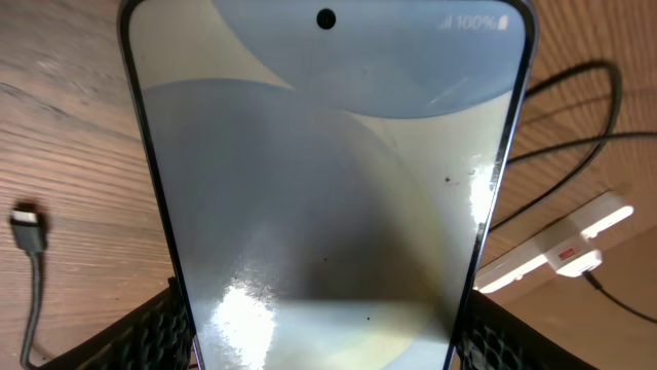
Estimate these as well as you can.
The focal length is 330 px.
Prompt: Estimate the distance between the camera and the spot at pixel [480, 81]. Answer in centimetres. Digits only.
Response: 6.2

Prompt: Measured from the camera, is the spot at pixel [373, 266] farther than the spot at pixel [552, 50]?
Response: no

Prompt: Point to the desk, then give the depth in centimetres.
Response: [71, 113], 12.1 cm

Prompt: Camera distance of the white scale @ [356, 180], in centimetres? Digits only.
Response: no white scale in this image

